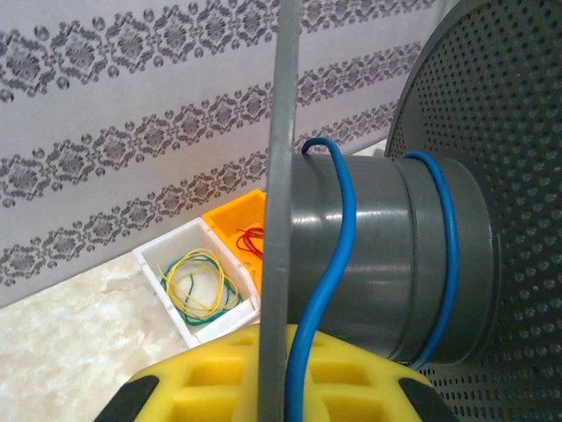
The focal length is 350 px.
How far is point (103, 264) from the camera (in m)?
0.605
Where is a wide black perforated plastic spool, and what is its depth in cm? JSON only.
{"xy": [480, 101], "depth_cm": 11.8}
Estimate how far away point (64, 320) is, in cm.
52.7
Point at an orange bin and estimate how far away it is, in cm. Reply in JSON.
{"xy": [242, 213], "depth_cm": 63.0}
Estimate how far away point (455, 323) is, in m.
0.113
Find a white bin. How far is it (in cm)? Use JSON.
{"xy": [194, 235], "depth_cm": 57.5}
